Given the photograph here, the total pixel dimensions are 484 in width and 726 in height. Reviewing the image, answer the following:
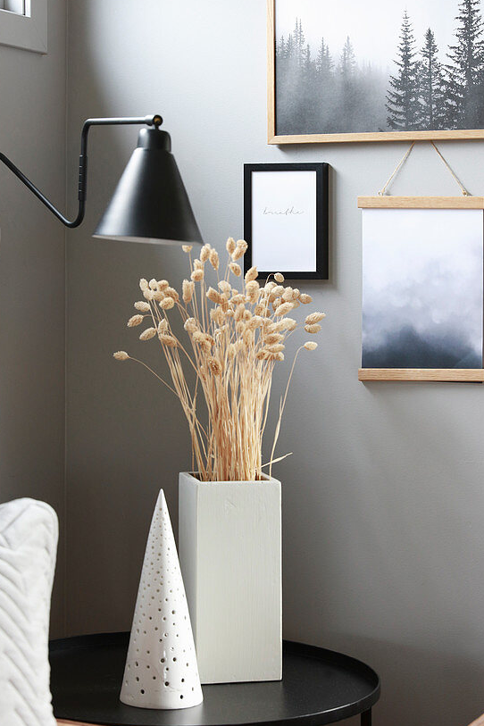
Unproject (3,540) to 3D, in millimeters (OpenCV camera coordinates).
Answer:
(-280, 208, 1213)

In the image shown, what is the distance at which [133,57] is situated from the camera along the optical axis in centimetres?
230

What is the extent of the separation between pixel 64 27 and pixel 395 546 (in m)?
1.36

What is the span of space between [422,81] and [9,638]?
1.44 meters

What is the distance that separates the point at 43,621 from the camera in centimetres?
122

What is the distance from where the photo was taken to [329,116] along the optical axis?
2159 mm

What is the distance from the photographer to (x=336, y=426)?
7.19 ft

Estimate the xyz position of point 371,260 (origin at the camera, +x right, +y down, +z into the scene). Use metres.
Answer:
(0.27, -0.21, 2.15)

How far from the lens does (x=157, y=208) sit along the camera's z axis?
1770 millimetres

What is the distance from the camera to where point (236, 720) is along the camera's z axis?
1.68 meters

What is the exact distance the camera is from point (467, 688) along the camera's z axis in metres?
2.12

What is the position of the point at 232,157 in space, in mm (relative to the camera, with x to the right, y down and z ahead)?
(-20, -446, 2242)

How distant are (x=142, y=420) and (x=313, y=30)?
921 mm

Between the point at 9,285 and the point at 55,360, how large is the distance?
0.79 ft

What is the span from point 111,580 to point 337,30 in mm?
1303

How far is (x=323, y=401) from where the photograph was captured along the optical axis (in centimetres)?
220

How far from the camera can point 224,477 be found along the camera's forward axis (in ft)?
6.30

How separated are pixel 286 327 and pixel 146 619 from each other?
1.88 feet
